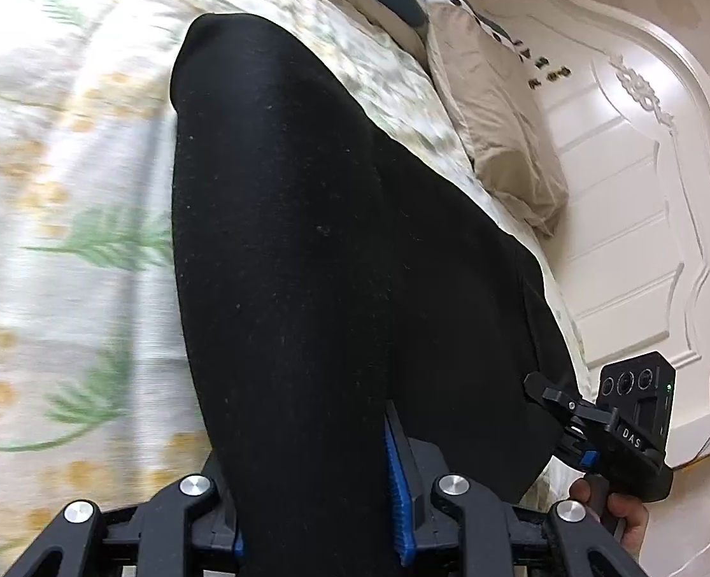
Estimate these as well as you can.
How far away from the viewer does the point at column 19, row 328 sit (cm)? 8.2 centimeters
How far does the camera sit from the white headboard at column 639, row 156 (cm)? 68.5 centimeters
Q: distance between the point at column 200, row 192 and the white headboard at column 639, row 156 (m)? 0.944 meters
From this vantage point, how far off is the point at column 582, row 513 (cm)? 6.3 centimeters
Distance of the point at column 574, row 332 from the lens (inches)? 28.3 inches
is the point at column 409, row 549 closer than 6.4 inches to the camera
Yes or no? Yes
